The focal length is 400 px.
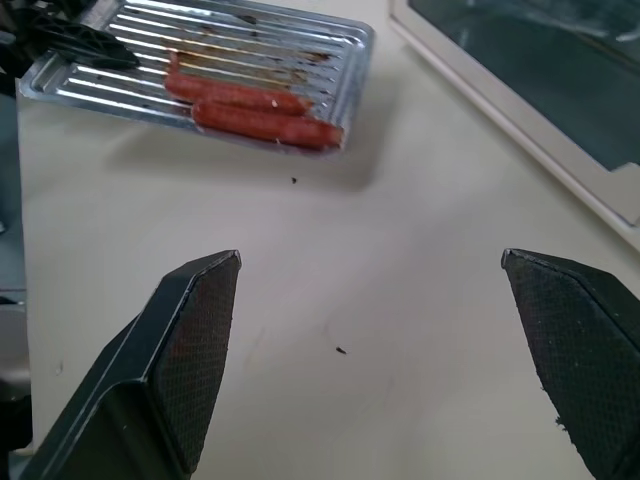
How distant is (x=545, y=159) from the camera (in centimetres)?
24.8

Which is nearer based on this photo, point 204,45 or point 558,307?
point 558,307

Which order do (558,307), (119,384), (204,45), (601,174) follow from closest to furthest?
(119,384), (558,307), (601,174), (204,45)

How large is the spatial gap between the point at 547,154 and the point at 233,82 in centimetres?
22.4

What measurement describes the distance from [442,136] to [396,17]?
108 millimetres

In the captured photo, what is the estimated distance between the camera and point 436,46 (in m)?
0.307

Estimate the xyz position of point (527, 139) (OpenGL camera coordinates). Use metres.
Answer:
(0.141, 0.066, -0.260)

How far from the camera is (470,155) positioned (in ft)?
0.962

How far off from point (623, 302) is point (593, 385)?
15 millimetres

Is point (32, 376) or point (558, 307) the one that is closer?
point (558, 307)

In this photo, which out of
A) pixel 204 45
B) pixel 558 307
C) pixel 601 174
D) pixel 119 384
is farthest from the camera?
pixel 204 45

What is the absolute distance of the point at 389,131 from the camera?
308 mm

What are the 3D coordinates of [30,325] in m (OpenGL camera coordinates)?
(-0.171, -0.052, -0.235)

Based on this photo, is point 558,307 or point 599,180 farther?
point 599,180

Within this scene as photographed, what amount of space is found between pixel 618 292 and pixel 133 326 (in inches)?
3.34

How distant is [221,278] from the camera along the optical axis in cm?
8.7

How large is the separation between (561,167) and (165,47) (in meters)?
0.295

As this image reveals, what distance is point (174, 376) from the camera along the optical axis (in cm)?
6.3

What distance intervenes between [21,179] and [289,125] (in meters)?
0.207

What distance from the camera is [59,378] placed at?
215mm

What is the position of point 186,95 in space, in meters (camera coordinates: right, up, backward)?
(-0.090, 0.101, -0.276)

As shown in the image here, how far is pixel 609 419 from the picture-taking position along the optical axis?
64 millimetres

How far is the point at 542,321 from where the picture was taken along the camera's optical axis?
0.275ft
